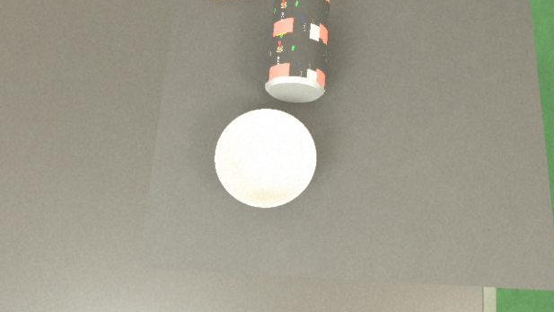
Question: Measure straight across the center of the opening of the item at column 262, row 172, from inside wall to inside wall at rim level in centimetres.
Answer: 10.2

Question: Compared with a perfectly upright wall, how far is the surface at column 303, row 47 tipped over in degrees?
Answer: 80

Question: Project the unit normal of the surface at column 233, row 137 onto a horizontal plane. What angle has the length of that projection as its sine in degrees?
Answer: 70

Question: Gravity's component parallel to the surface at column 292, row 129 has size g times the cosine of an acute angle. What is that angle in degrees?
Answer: 20

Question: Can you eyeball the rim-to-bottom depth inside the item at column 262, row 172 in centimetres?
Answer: 3.4

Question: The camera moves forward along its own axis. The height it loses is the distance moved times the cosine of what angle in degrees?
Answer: 15

